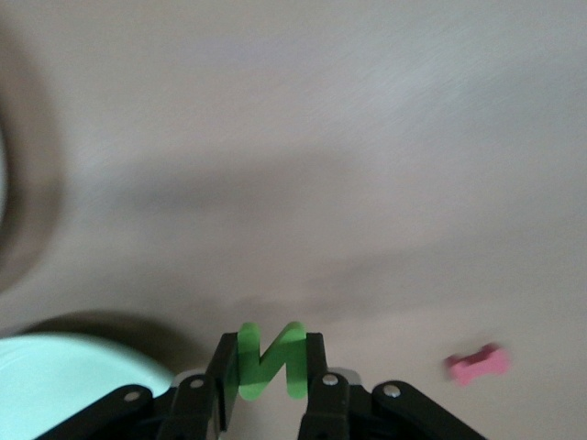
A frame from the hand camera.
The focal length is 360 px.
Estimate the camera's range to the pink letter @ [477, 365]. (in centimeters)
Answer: about 21.4 centimeters
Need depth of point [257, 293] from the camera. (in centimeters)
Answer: about 21.3 centimeters
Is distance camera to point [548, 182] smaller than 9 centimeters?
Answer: no
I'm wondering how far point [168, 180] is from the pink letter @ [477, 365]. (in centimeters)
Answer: about 21.4 centimeters
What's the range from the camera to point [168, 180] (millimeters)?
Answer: about 199 millimeters
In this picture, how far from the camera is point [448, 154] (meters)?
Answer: about 0.193 meters
